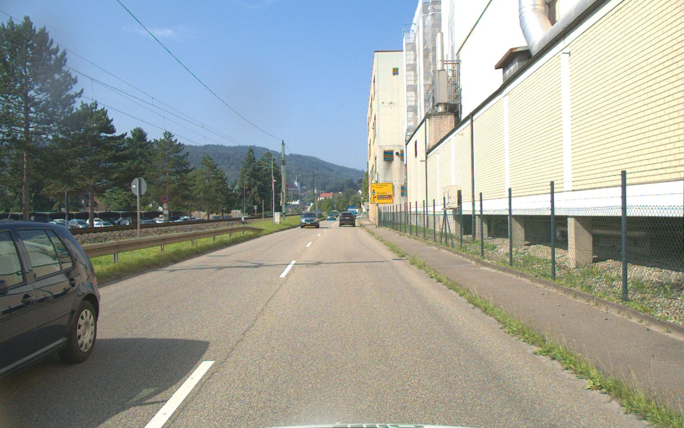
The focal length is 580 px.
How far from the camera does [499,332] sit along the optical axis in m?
7.59

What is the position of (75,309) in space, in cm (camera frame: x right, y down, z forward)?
(-271, 94, 572)

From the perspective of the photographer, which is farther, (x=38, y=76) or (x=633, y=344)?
(x=38, y=76)

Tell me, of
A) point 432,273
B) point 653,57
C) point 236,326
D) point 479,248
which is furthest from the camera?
point 479,248

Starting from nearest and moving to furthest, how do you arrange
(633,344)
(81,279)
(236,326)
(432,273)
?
(81,279)
(633,344)
(236,326)
(432,273)

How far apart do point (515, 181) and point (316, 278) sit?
691cm

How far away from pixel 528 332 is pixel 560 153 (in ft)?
23.4

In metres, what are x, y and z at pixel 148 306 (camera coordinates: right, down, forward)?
(-3.30, 1.52, 9.51)

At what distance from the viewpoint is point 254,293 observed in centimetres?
1109

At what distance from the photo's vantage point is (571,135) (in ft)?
40.9

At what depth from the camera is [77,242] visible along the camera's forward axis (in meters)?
6.09

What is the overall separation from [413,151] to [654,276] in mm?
38118

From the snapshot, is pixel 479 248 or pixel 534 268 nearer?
pixel 534 268

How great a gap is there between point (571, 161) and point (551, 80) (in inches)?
85.3

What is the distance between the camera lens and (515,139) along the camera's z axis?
16.8 m

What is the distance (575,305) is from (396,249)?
1461cm

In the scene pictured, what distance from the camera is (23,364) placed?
4.67 m

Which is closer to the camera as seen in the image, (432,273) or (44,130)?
(432,273)

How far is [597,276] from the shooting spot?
32.7 feet

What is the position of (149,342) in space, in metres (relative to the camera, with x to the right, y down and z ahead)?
(-2.38, 1.50, 6.90)

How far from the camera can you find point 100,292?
243 inches

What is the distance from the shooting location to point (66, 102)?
47331mm

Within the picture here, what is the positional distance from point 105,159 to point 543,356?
56491mm
